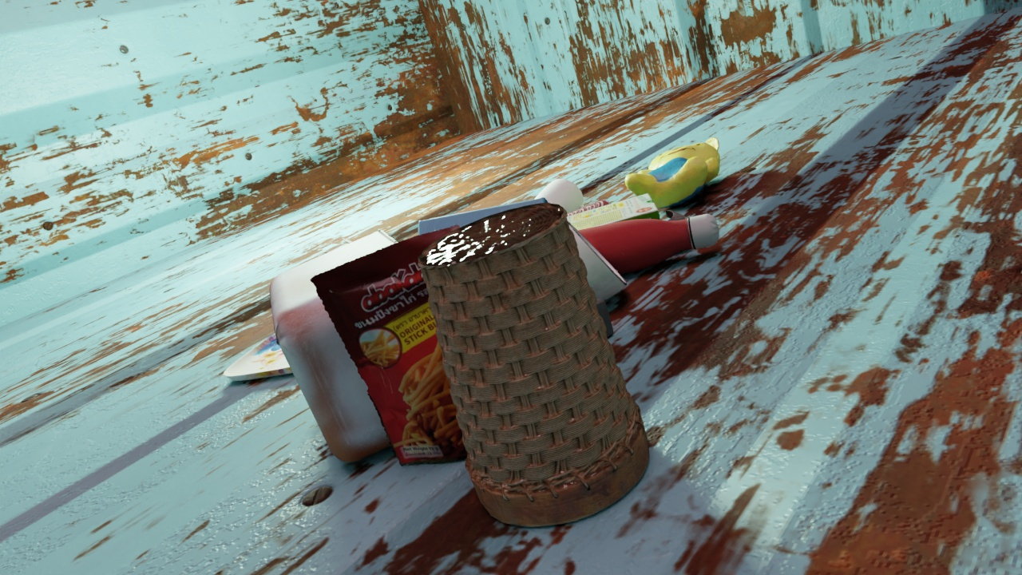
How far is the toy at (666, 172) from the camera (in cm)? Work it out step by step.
Edge pixels: (631, 191), (718, 141)
Real span ≈ 18.0 cm
Span in pixels = sqrt((718 - 631)^2 + (191 - 141)^2) = 100 px
Focal length ≈ 730 px
Distance from the camera = focal length * real span / span in pixels = 730 * 18.0 / 100 = 131.4 cm
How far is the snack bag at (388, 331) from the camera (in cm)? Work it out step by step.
Edge pixels: (394, 243), (408, 463)
Real span ≈ 20.2 cm
Span in pixels = sqrt((408 - 394)^2 + (463 - 243)^2) = 220 px
Distance from the camera = focal length * real span / span in pixels = 730 * 20.2 / 220 = 67.0 cm
